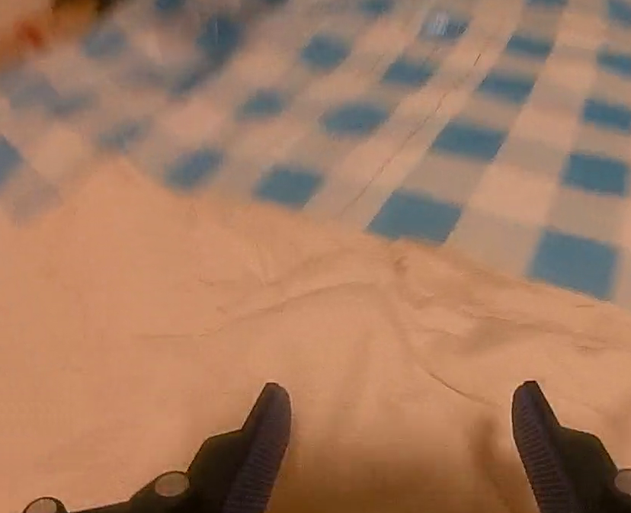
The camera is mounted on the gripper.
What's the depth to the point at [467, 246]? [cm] 29.6 cm.
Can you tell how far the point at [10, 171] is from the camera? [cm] 41.4 cm.
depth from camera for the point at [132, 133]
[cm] 46.9 cm.
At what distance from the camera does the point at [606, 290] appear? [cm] 24.7 cm.
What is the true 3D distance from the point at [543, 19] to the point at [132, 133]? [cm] 51.2 cm.
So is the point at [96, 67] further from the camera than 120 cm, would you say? No.
